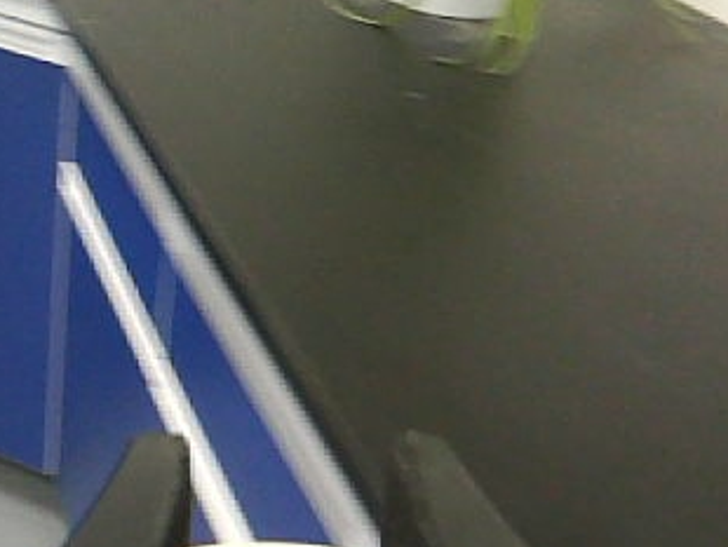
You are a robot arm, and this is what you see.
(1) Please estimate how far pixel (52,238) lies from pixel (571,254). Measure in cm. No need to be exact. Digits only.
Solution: 76
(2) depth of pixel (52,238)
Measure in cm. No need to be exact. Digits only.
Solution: 135
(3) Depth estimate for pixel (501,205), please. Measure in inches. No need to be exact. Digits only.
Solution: 33
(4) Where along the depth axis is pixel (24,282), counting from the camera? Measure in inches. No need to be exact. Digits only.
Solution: 55
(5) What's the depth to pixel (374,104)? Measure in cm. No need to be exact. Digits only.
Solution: 97
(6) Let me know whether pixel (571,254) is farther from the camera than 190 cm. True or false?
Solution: false
